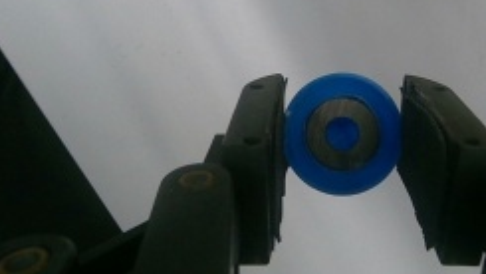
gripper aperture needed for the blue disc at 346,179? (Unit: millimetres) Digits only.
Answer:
24
